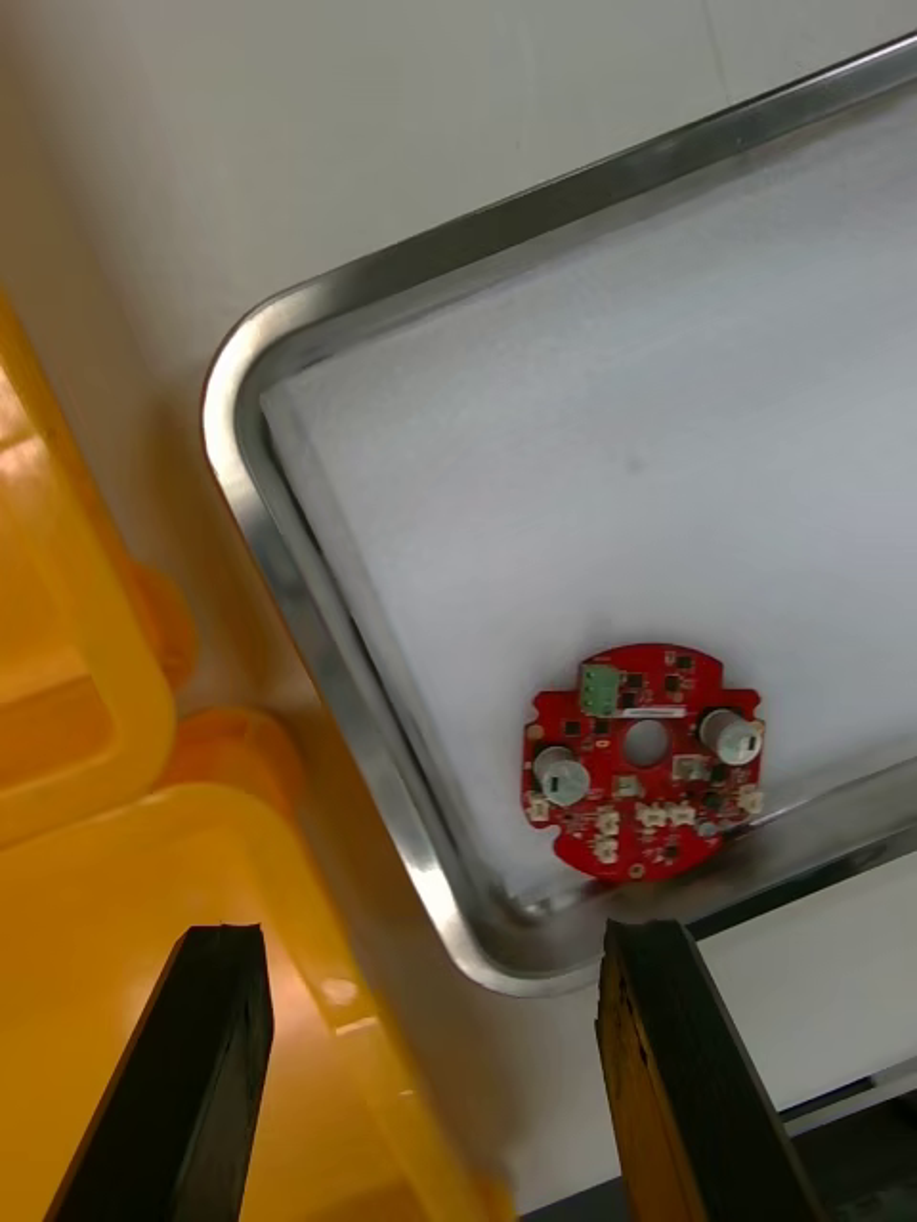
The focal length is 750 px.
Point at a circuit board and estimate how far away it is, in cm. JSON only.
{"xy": [644, 760], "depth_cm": 27.5}
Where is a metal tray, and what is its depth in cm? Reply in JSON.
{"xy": [342, 631], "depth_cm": 24.1}
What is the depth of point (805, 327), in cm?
24.5
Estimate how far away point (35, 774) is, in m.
0.193
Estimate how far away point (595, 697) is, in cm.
26.0
